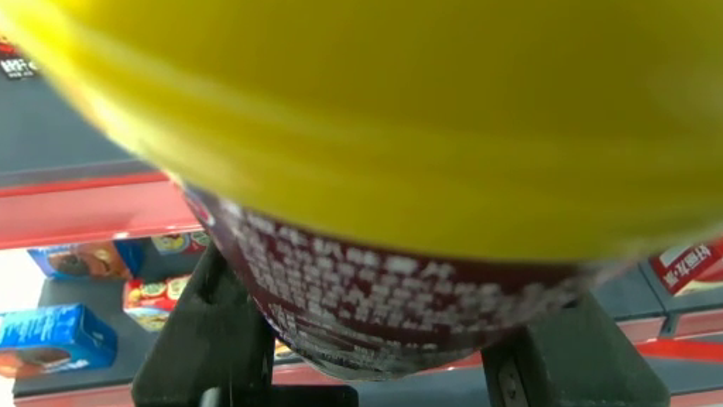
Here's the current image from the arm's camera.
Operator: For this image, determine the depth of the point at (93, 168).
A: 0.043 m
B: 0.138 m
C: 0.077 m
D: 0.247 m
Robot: D
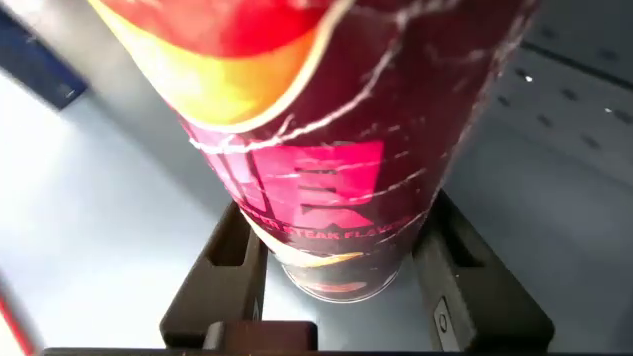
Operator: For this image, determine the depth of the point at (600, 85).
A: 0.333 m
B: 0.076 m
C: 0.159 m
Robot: C
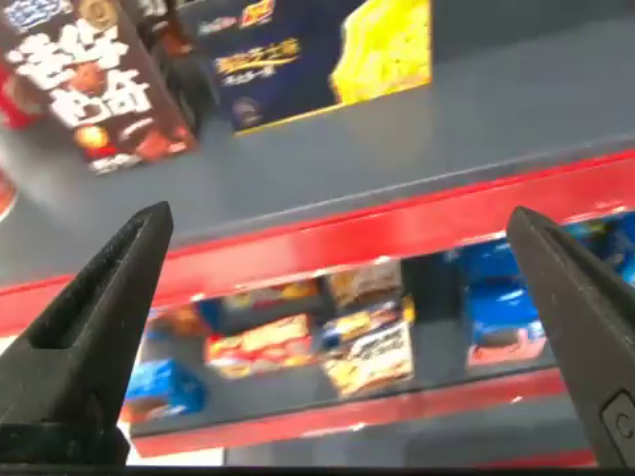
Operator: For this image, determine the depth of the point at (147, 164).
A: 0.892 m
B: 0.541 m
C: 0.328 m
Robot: C
